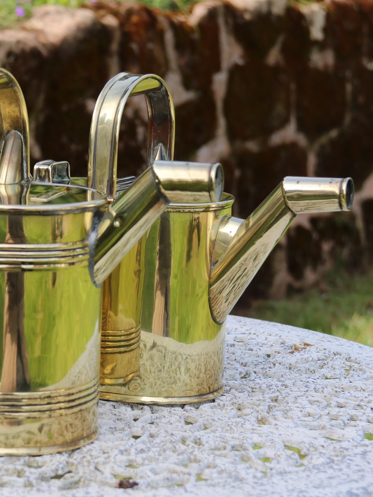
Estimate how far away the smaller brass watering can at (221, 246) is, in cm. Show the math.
Edge pixels: (151, 75), (151, 404)
Physical size ≈ 34.0 cm
Apparent size = 404 - 75 = 329 px
Focal length ≈ 2080 px
Distance = focal length · physical size / apparent size = 2080 · 34.0 / 329 = 215.0 cm
